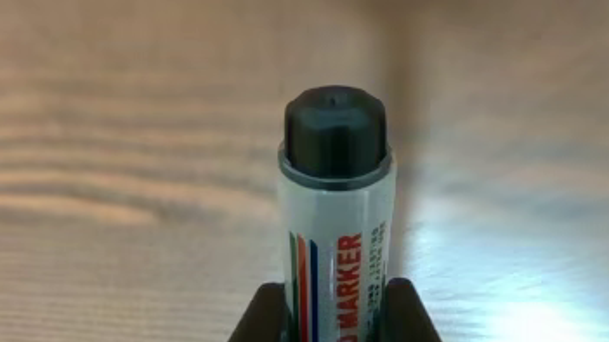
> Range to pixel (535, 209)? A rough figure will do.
19 centimeters or so.
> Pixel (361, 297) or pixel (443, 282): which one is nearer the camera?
The closer one is pixel (361, 297).
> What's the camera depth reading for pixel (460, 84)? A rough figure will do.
It's 19 centimeters away.
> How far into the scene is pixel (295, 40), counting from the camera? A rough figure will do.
The camera is 19 centimeters from pixel (295, 40).
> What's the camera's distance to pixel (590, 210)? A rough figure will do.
The depth is 19 centimeters.
